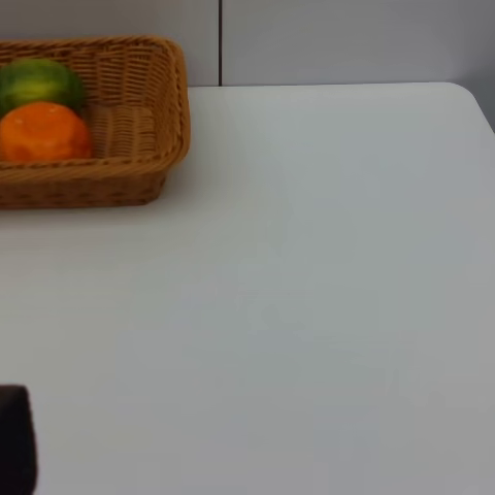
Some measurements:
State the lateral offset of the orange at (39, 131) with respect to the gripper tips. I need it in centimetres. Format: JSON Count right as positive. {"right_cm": -16.9}
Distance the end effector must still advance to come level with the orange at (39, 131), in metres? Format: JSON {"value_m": 0.403}
